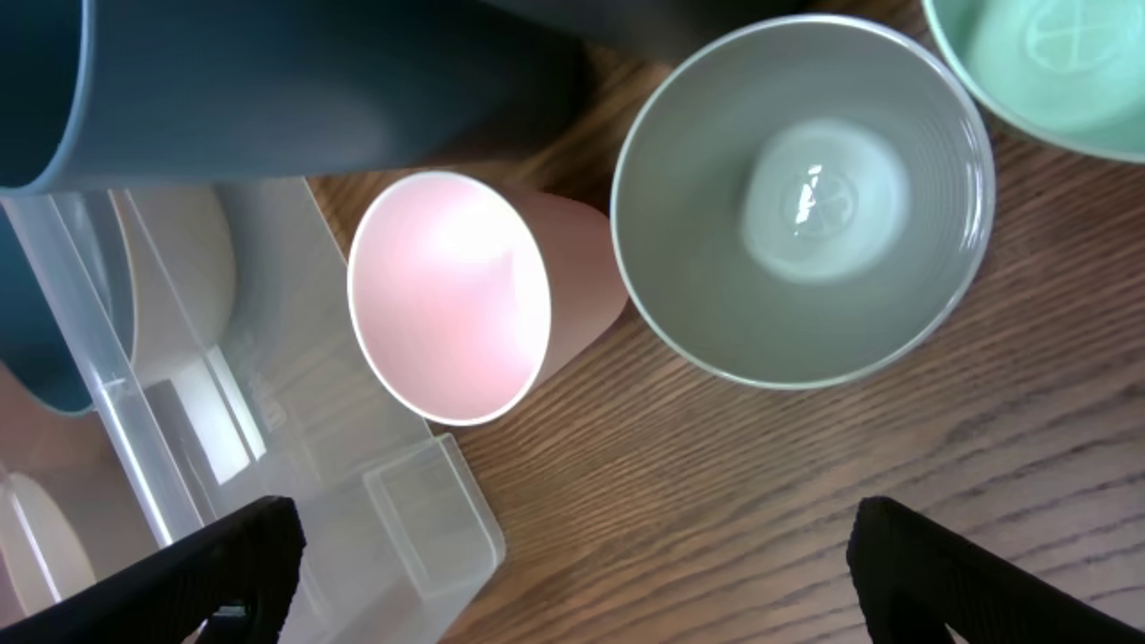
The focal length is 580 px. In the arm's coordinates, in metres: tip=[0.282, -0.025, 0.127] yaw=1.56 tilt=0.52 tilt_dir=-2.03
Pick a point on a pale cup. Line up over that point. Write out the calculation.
Pale cup: pixel (805, 199)
Going straight down, the gripper lands at: (740, 346)
Offset right in the picture ≈ 0.018 m
Offset up in the picture ≈ 0.053 m
Picture right, in the arm's axes = (cos(yaw), sin(yaw)) = (cos(1.56), sin(1.56)) = (0.011, 1.000)
Picture up, in the arm's axes = (-sin(yaw), cos(yaw)) = (-1.000, 0.011)
Move = offset right * picture right + offset up * picture up = 0.018 * (0.011, 1.000) + 0.053 * (-1.000, 0.011) = (-0.053, 0.019) m
Target = tip + move = (0.282, -0.025) + (-0.053, 0.019) = (0.229, -0.006) m
Distance to move = sqrt((-0.053)^2 + 0.019^2) = 0.056 m
Already lined up (within 0.02 m)? 0.056 >= 0.02, so no
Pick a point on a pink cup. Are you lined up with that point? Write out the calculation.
Pink cup: pixel (457, 296)
Going straight down, the gripper lands at: (740, 346)
Offset right in the picture ≈ -0.092 m
Offset up in the picture ≈ 0.018 m
Picture right, in the arm's axes = (cos(yaw), sin(yaw)) = (cos(1.56), sin(1.56)) = (0.011, 1.000)
Picture up, in the arm's axes = (-sin(yaw), cos(yaw)) = (-1.000, 0.011)
Move = offset right * picture right + offset up * picture up = -0.092 * (0.011, 1.000) + 0.018 * (-1.000, 0.011) = (-0.019, -0.092) m
Target = tip + move = (0.282, -0.025) + (-0.019, -0.092) = (0.263, -0.117) m
Distance to move = sqrt((-0.019)^2 + (-0.092)^2) = 0.094 m
Lined up (within 0.02 m)? 0.094 >= 0.02, so no
